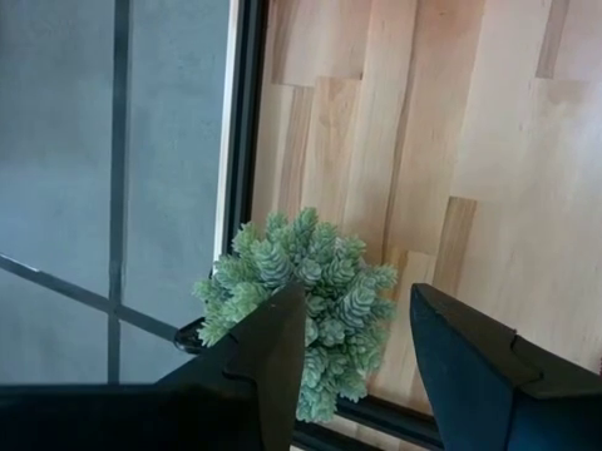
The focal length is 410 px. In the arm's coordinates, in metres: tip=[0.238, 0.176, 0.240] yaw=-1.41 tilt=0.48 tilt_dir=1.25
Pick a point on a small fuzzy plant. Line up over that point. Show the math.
Small fuzzy plant: at (300, 252)
Spot straight below the gripper: (461, 215)
Error right in the picture ~ -0.097 m
Error up in the picture ~ -0.022 m
Picture right, in the arm's axes = (cos(yaw), sin(yaw)) = (cos(-1.41), sin(-1.41)) = (0.160, -0.987)
Picture up, in the arm's axes = (-sin(yaw), cos(yaw)) = (0.987, 0.160)
Move = error right * picture right + error up * picture up = -0.097 * (0.160, -0.987) + (-0.022) * (0.987, 0.160) = (-0.037, 0.092) m
Target = tip + move = (0.238, 0.176) + (-0.037, 0.092) = (0.201, 0.268) m
Length of the move = sqrt((-0.037)**2 + 0.092**2) = 0.099 m
Lined up before the move (within 0.02 m)? 0.099 >= 0.02, so no
